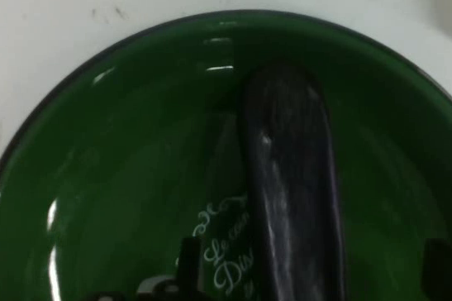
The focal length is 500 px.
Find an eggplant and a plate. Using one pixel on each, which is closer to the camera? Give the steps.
Eggplant: pixel (292, 207), depth ≈ 19.9 cm
Plate: pixel (75, 207), depth ≈ 22.8 cm
Compare the depths: 19.9 < 22.8
Closer to the camera: eggplant
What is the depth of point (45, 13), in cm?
25.9
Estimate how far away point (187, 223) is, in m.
0.230
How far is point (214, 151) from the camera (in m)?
0.237
